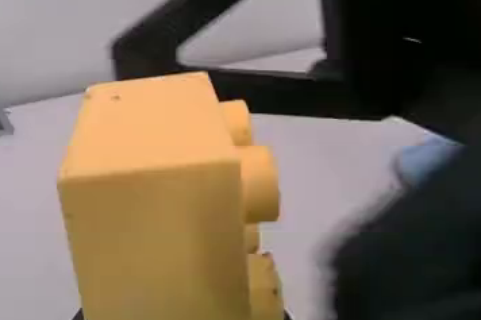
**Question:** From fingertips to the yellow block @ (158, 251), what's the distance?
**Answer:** 1.7 in.

